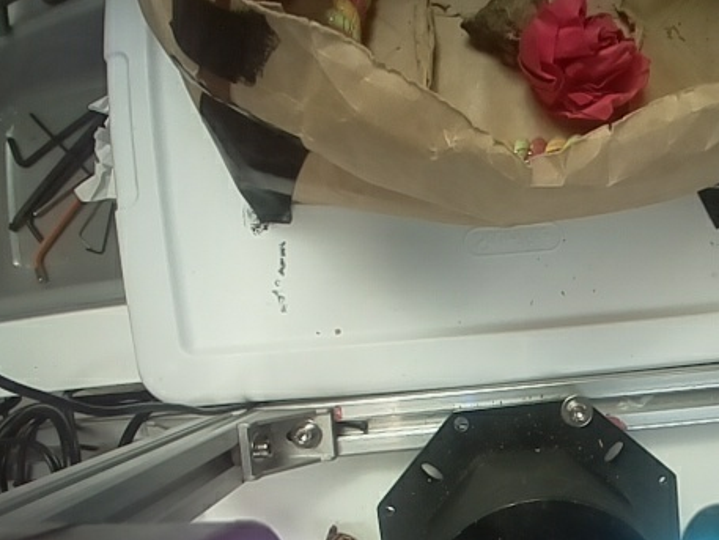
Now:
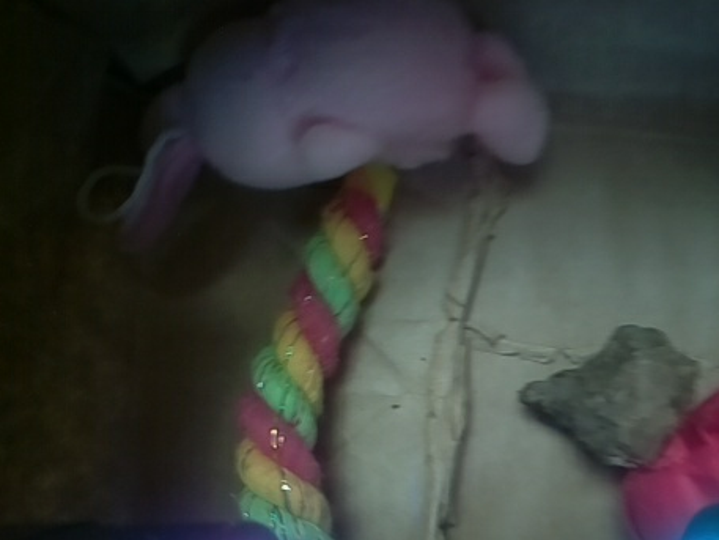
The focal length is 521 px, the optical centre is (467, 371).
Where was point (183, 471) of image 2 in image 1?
hidden
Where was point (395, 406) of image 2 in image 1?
[398, 48]
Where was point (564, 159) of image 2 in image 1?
out of view
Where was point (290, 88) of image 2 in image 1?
out of view
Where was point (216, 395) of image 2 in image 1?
hidden
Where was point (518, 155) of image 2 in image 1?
out of view
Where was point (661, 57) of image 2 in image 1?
out of view
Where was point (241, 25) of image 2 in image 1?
out of view
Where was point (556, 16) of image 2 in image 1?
out of view
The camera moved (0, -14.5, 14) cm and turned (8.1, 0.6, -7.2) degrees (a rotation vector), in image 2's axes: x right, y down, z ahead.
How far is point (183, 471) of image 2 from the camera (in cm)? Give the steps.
Match in image 1: hidden, so can't triangulate
Depth by eye ≈ 14.7 cm
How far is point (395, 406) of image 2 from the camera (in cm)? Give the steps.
Match in image 1: (398, 48)
Lens distortion: too large to triangulate
Depth by eye ≈ 15.0 cm
